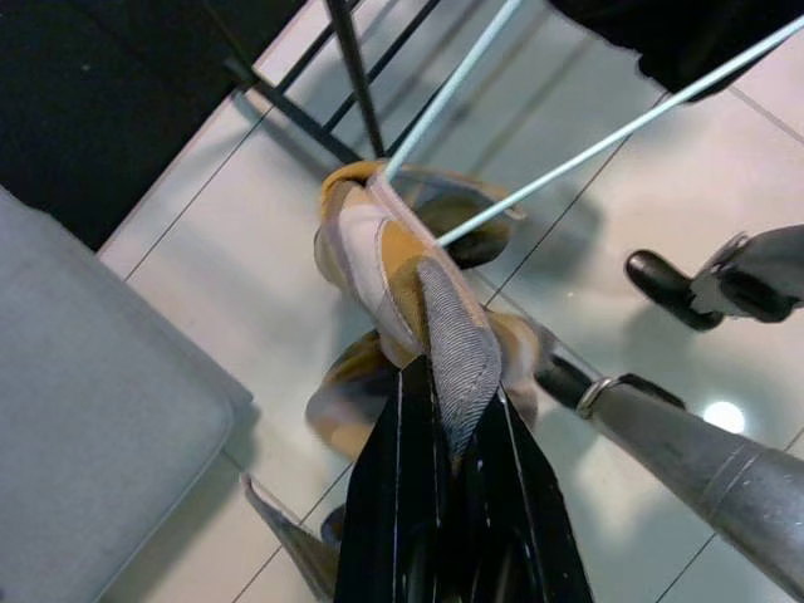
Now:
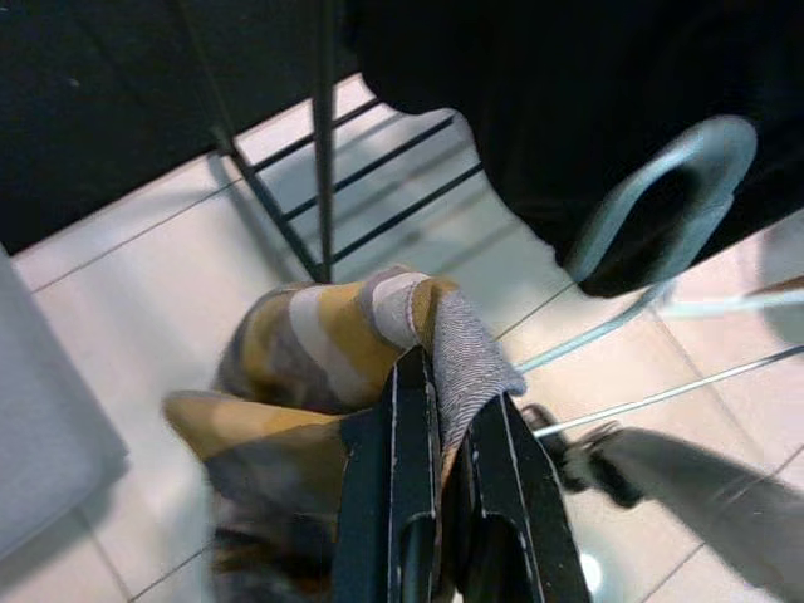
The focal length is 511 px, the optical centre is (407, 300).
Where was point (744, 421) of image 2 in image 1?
out of view
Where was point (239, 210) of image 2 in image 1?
[279, 140]
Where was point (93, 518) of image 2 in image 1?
[243, 460]
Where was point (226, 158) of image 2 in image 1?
[250, 92]
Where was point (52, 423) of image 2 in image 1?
[176, 383]
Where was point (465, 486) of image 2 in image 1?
on the gripper
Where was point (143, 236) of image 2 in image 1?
[201, 196]
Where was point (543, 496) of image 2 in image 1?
on the gripper
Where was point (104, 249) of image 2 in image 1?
[171, 220]
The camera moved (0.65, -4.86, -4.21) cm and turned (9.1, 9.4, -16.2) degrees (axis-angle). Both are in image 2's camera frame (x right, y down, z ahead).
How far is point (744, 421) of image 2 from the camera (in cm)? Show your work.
Match in image 1: out of view, so can't triangulate
Depth by eye ≈ 101.9 cm
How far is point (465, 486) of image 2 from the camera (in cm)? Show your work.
Match in image 1: it moves with the camera, so can't triangulate
Depth by eye ≈ 7.2 cm
